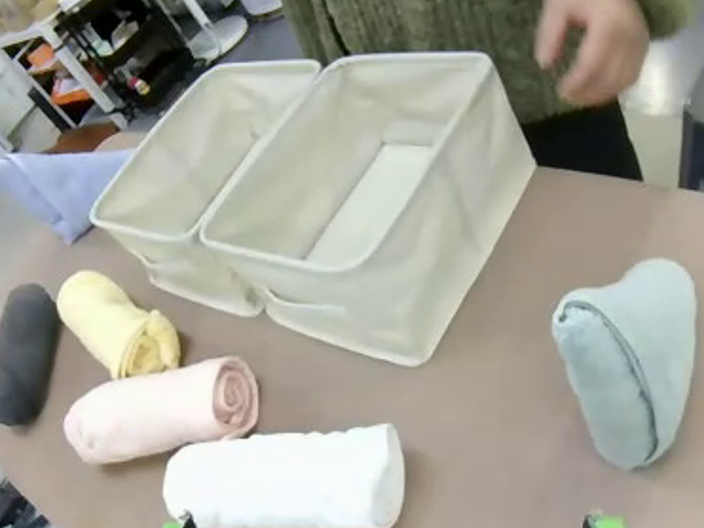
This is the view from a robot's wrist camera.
Measure how far the surface at (42, 14) and the white roll at pixel (285, 481) are from each other.
3109mm
checking depth order, the white roll at pixel (285, 481) or the surface at (198, 443) nearer the camera?
The white roll at pixel (285, 481)
How far into the scene is the surface at (76, 168), counting from the camera?
1039mm
